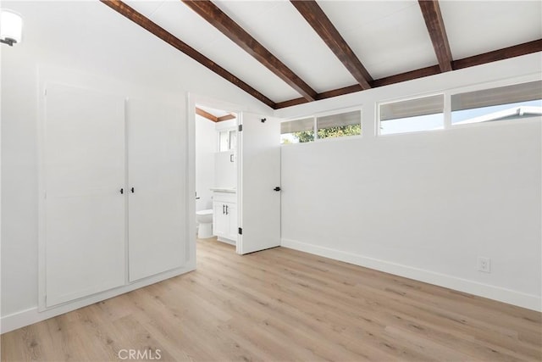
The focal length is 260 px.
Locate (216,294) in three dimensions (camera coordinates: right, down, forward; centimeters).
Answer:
(-55, 113, 261)

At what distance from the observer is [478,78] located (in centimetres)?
264

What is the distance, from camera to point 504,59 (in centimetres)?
251

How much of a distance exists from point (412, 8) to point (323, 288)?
2.75 metres

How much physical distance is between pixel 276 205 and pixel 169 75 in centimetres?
245

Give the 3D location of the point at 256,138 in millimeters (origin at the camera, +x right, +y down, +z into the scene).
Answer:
(-231, -659, 4062)

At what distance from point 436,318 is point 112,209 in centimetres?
308

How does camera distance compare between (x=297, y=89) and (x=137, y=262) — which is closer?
(x=137, y=262)

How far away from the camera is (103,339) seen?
1901mm

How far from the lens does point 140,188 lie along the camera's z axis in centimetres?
277

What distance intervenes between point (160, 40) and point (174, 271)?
270cm

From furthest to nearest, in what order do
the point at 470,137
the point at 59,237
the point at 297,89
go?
the point at 297,89 > the point at 470,137 > the point at 59,237

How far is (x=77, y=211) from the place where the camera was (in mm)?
2350

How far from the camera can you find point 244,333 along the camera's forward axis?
197cm

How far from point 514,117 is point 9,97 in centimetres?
438

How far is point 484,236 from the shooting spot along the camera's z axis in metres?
2.58

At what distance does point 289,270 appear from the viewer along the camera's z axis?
3258mm

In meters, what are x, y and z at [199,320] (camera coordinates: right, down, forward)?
(-0.59, 1.15, 2.14)

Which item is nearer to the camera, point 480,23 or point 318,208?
point 480,23

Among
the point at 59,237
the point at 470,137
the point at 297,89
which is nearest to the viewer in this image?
the point at 59,237

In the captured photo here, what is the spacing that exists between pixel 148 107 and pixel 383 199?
9.69 feet

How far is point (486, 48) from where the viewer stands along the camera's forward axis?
2553 mm

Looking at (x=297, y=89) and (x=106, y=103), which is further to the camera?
(x=297, y=89)
